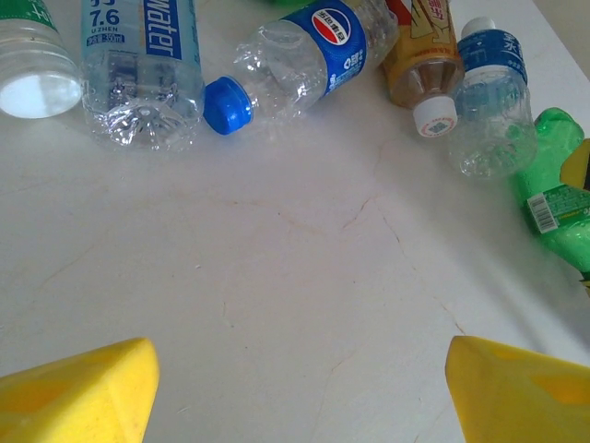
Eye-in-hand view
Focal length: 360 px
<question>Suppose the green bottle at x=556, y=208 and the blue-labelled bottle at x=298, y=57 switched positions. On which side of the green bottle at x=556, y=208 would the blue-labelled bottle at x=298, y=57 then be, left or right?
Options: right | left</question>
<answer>right</answer>
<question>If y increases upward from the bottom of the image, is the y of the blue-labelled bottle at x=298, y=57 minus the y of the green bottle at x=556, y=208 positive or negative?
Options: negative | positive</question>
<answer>positive</answer>
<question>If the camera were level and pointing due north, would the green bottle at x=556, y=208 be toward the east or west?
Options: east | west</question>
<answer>east</answer>
